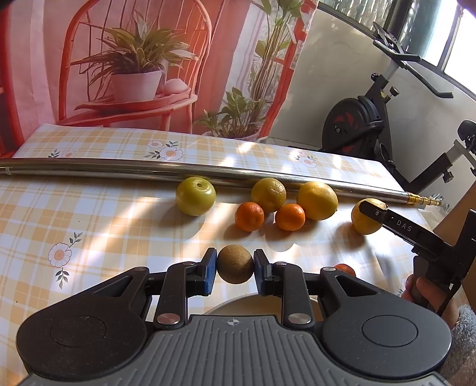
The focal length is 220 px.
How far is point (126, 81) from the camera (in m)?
0.445
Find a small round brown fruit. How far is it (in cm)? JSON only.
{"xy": [235, 263], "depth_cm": 13.5}
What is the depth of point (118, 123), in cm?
51.3
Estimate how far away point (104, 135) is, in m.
0.346
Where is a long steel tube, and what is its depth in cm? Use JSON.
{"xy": [149, 171], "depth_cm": 27.3}
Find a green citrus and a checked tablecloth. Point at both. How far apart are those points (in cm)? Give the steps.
Green citrus: pixel (195, 196), depth ≈ 24.2 cm
Checked tablecloth: pixel (89, 226), depth ≈ 21.7 cm
Offset in the image plane ≈ 12.9 cm
Depth offset = 24.2 − 21.7 = 2.5 cm
Straight-line distance = √(offset in the image plane² + depth offset²) = √(12.9² + 2.5²) = 13.1 cm
